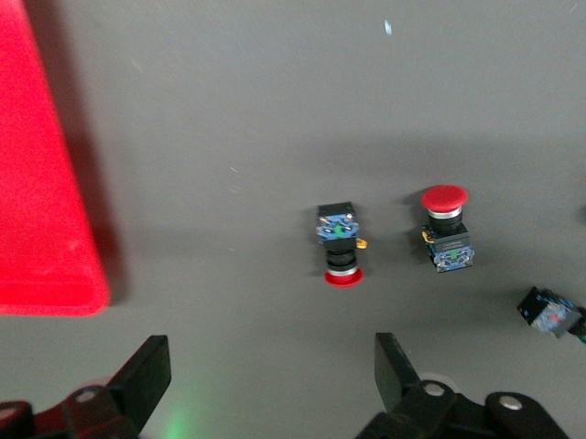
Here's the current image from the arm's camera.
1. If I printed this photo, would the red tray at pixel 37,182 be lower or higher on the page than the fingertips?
In the photo, the red tray at pixel 37,182 appears higher than the fingertips.
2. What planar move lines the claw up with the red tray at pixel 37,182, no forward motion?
To aim the arm at the red tray at pixel 37,182, jog it 24.2 cm left and 8.6 cm up.
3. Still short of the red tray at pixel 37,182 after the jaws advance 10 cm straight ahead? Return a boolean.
True
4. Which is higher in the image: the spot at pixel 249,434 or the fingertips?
In the image, the fingertips appear higher than the spot at pixel 249,434.
